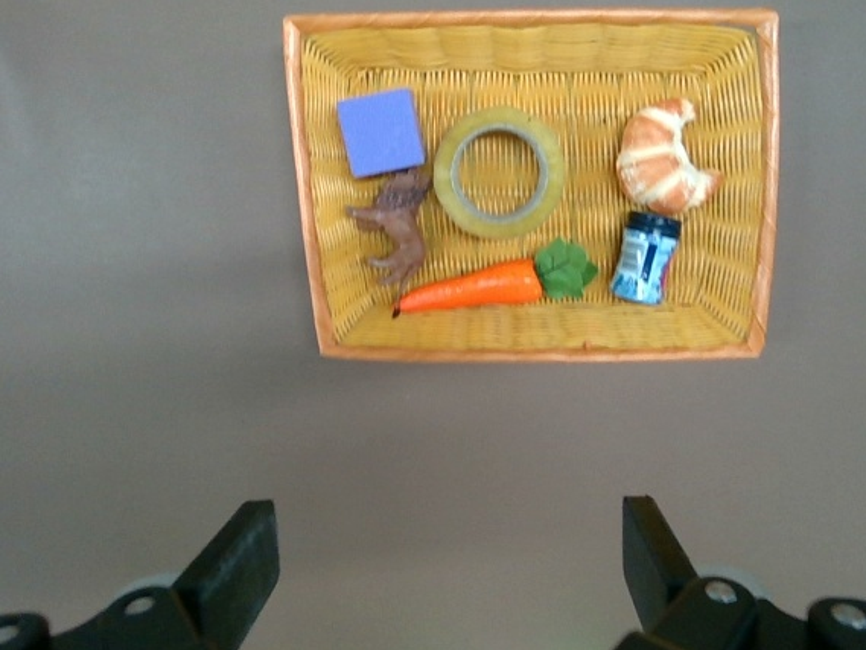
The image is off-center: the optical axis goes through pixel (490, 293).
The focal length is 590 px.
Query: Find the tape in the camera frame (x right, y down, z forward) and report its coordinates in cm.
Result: (2.1, -14.4, 49.8)
